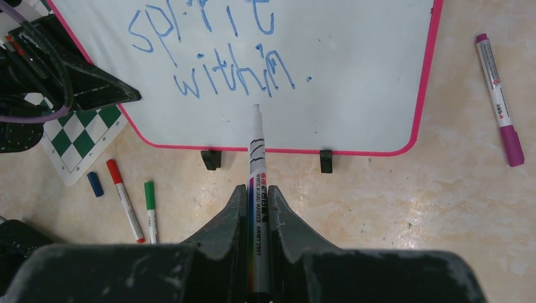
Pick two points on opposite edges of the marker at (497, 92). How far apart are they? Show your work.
Real size ≈ 13.8 cm
Edges: (481, 34), (517, 165)
Apparent size = √((517 - 481)² + (165 - 34)²) = 136 px
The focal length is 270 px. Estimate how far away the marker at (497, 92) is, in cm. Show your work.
Depth = focal length × real size / apparent size = 270 × 13.8 / 136 = 27.4 cm
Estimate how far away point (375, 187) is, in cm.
31.4
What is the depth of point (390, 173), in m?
0.310
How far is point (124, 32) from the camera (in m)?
0.267
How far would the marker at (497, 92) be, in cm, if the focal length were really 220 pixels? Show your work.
Depth = focal length × real size / apparent size = 220 × 13.8 / 136 = 22.3 cm
